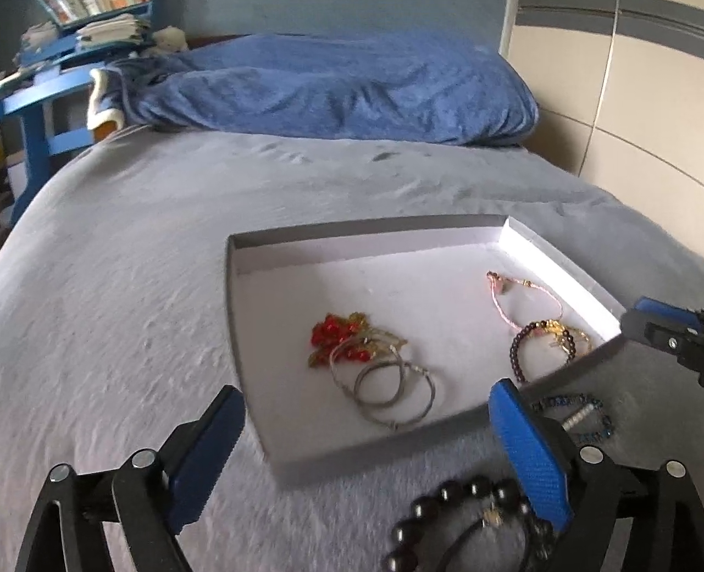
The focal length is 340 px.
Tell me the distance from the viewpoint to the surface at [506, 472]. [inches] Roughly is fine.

6 in

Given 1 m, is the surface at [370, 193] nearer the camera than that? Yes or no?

Yes

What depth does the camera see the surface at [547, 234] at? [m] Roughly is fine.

0.42 m

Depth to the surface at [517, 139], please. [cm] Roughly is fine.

95 cm

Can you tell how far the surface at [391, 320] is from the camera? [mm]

242 mm

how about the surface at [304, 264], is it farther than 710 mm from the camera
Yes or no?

No

